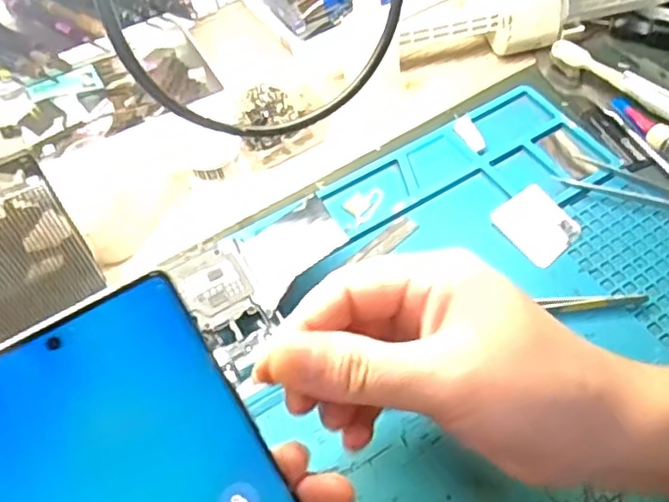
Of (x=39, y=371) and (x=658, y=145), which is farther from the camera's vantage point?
(x=658, y=145)

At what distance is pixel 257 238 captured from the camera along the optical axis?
346 millimetres

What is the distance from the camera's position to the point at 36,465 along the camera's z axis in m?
0.188

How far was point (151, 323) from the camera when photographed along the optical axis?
20.2 cm

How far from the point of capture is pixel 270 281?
13.14 inches

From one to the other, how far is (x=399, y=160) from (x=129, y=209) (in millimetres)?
163

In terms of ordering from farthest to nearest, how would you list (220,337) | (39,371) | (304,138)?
(304,138), (220,337), (39,371)

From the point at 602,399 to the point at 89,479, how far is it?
0.513 ft

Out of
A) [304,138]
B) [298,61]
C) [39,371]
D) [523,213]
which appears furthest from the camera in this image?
[298,61]

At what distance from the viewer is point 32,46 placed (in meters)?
0.469

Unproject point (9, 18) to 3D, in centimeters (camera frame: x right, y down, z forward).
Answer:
(-24.8, -17.9, 53.1)

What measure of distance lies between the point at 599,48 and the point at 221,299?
308 mm

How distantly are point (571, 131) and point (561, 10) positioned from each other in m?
0.087

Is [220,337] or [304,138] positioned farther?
[304,138]

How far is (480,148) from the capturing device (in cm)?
39.3

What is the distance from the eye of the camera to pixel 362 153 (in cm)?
40.9

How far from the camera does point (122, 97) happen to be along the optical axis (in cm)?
45.4

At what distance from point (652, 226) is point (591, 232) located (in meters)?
0.033

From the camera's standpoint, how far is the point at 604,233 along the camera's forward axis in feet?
1.160

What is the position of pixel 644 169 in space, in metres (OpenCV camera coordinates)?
(0.183, -0.048, 0.379)

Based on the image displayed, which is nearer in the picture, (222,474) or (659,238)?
(222,474)

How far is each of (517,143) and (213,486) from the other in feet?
0.901

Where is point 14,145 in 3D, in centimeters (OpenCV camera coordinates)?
(-20.5, -6.8, 44.6)
